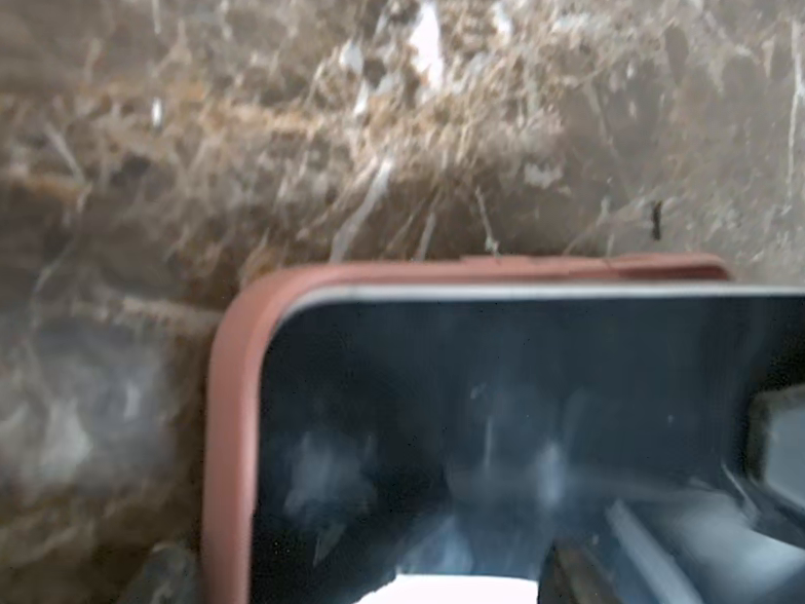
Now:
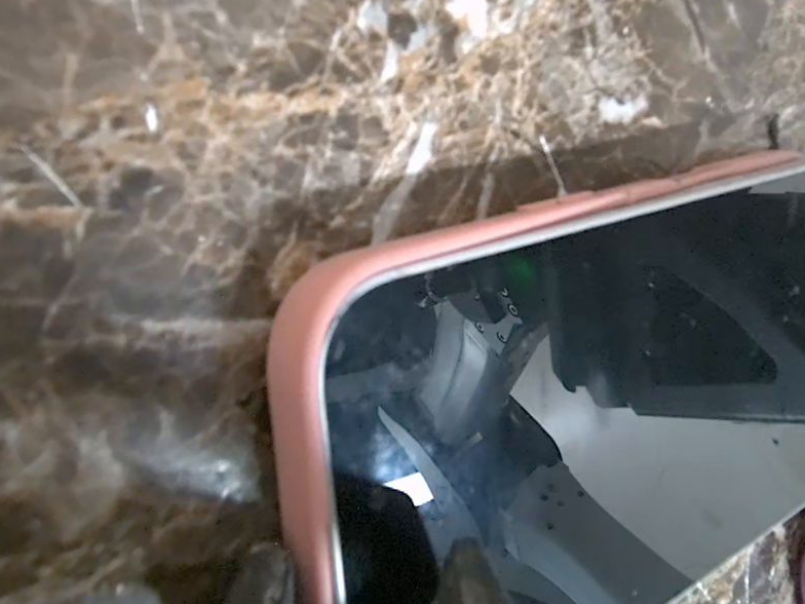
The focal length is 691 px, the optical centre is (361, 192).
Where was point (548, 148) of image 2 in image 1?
[482, 199]
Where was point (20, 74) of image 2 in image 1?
[47, 49]
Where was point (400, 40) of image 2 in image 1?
[372, 82]
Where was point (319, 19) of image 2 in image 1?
[308, 50]
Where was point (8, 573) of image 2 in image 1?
out of view
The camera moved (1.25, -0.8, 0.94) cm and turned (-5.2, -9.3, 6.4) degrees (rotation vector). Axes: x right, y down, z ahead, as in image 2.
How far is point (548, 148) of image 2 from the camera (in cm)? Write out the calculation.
In image 1: (482, 199)
Lens distortion: small
Corrected for the turn = (482, 199) rotated by (5.2, 9.3, -6.4) degrees = (599, 114)
Shift in x = 599 - 548 = 51 px
Pixels from centre = 599 - 361 = 238 px
Depth = (focal length * move right - pixels from centre * move ahead) / shift = (691 * 1.25 - 238 * 0.94) / 51 = (863.75 - 223.72) / 51 = 640.03 / 51 = 12.5 cm
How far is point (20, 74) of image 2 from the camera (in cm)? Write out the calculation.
In image 1: (47, 49)
Lens distortion: small, but non-square pixels can throw off triangulation
Depth by eye: about 7.9 cm
